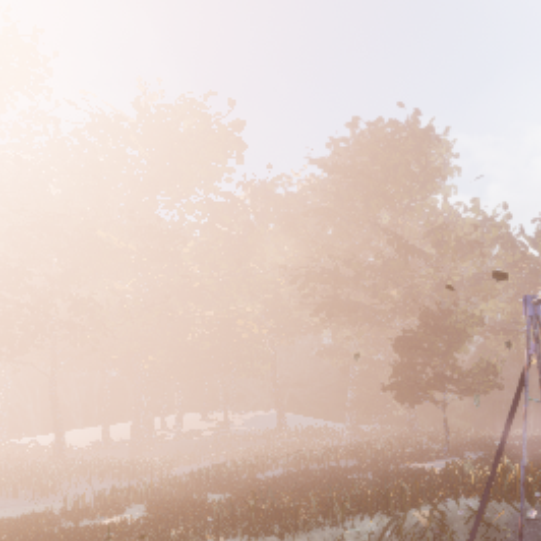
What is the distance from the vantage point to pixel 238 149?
72235mm

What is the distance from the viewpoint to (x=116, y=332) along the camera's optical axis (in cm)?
6428

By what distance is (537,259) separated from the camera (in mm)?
53187

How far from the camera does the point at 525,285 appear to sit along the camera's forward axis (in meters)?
52.6

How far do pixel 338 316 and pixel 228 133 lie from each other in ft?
90.8

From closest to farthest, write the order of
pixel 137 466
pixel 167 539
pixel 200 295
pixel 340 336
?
pixel 167 539
pixel 137 466
pixel 200 295
pixel 340 336

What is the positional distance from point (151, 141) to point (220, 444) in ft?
114

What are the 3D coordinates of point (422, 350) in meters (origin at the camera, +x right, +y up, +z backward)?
(8.97, -4.79, -36.82)

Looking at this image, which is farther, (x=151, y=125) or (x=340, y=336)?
(x=340, y=336)

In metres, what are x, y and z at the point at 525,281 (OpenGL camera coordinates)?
(23.80, -1.12, -57.34)

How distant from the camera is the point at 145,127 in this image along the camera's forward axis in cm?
6411

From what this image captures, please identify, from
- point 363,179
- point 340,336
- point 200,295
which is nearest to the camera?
point 363,179

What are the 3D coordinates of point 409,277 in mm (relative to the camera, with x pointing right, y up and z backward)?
(11230, -714, -50489)

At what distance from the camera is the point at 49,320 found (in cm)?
5418

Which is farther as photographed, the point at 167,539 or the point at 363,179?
the point at 363,179

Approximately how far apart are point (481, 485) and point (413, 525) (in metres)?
4.83

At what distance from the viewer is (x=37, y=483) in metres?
42.7

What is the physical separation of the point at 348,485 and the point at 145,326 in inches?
1640

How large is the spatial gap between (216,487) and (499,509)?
1720 centimetres

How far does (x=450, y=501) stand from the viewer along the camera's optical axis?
66.5 feet

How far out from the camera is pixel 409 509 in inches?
767

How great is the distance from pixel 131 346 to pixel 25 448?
1962 centimetres
